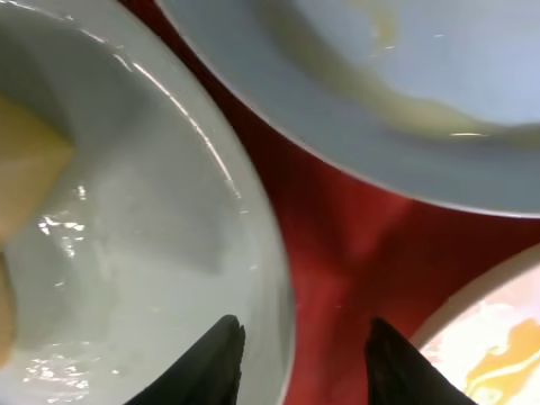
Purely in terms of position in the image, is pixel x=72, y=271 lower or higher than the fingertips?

Pixel x=72, y=271 is higher in the image.

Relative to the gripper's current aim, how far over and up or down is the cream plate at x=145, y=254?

Go 5.0 cm left and 0.8 cm up.

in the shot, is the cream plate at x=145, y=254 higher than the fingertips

Yes.

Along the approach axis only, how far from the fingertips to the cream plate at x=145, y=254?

About 2.6 cm along the axis.

